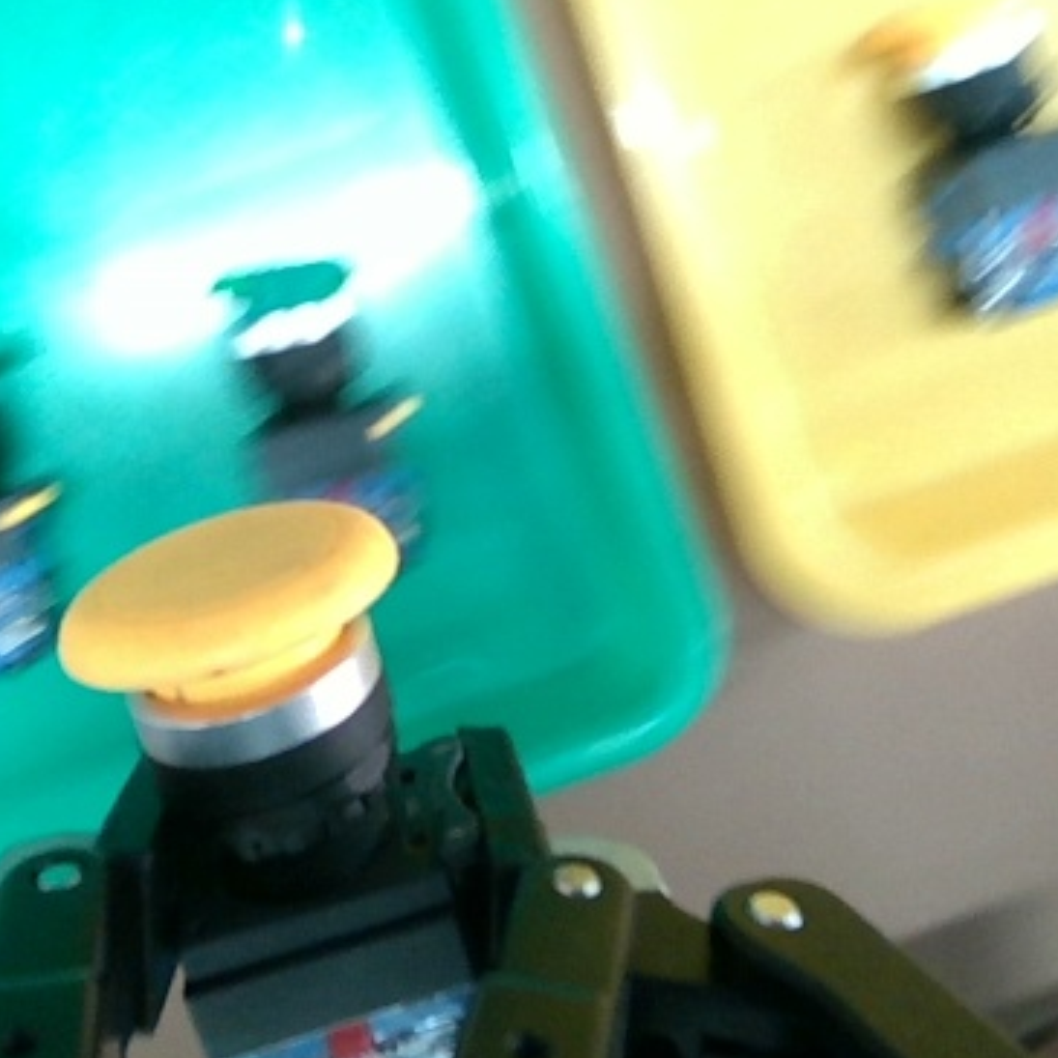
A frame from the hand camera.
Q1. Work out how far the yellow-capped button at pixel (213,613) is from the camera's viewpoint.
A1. 12.5 centimeters

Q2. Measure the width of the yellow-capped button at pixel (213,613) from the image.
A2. 4.1 centimeters

